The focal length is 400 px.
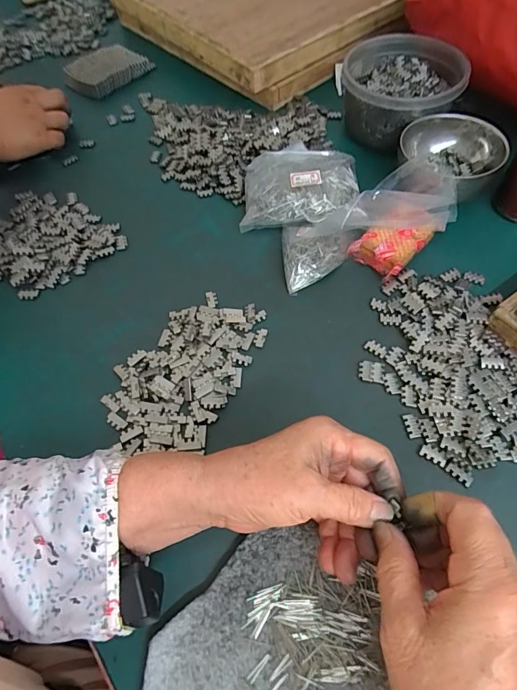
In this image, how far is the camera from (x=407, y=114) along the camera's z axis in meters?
0.476

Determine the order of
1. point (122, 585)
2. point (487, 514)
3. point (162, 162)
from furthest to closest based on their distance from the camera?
point (162, 162), point (122, 585), point (487, 514)

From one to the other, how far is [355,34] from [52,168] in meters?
0.478

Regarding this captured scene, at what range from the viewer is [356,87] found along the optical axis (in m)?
0.496

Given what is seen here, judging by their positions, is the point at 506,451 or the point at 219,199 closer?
the point at 506,451

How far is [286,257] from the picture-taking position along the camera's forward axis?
425 mm

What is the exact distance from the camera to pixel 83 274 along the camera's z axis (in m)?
0.453

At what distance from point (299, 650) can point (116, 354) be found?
0.279 m

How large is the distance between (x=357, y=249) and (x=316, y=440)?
0.248 meters

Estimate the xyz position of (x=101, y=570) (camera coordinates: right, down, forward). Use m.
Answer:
(-0.093, 0.133, 0.235)

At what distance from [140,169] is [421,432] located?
19.11 inches

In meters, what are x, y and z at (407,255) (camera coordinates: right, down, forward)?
(0.149, -0.089, 0.408)

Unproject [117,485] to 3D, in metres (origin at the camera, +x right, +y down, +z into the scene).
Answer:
(-0.089, 0.088, 0.251)

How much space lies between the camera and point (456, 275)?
416 millimetres

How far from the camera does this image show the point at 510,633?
0.550ft

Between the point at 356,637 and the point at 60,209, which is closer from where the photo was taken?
the point at 356,637

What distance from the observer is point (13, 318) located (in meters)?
0.425

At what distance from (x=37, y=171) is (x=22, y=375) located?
0.326m

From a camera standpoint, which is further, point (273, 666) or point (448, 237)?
point (448, 237)

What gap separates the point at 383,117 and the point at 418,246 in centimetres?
18.1

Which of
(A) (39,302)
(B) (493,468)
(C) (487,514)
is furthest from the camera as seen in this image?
(A) (39,302)

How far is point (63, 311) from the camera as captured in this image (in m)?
0.424

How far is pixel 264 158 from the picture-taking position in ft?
1.630
